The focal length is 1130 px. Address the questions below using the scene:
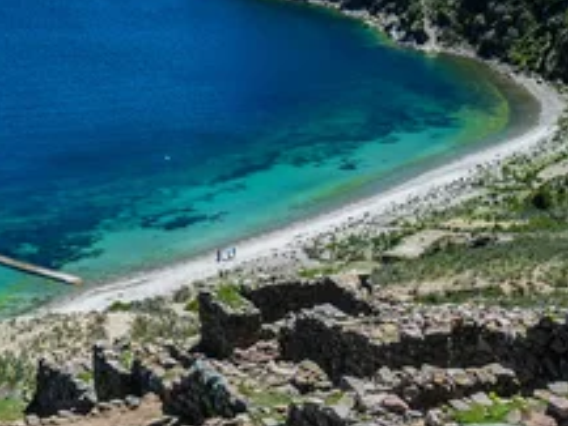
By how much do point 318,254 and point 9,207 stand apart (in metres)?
23.4

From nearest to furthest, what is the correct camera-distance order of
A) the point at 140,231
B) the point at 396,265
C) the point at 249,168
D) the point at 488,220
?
1. the point at 396,265
2. the point at 488,220
3. the point at 140,231
4. the point at 249,168

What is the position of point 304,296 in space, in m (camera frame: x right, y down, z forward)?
(0.45, 1.88, 25.65)

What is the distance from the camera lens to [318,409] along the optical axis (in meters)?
15.4

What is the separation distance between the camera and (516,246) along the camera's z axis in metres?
44.6

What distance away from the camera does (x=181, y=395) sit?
1879cm

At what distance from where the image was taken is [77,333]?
136 feet

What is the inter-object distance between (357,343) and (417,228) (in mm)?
35310

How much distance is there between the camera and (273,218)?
65.9m

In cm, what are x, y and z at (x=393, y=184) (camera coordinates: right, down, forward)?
(672, -177, 7196)

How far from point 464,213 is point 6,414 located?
37.1m

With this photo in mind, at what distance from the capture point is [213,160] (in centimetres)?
7984

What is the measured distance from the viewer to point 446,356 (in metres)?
19.7

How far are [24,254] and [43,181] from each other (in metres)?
14.7

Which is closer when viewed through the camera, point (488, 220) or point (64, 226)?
point (488, 220)

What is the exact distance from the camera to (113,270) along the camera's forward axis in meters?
57.5

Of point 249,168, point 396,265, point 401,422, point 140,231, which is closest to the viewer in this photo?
point 401,422

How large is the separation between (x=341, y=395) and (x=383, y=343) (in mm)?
3835

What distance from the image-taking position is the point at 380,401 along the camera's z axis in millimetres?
15606

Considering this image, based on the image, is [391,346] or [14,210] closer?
[391,346]

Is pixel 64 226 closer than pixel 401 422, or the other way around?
pixel 401 422

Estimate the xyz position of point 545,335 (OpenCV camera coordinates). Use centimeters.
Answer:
(386, 184, 1750)

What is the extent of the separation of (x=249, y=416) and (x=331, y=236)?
42478 mm
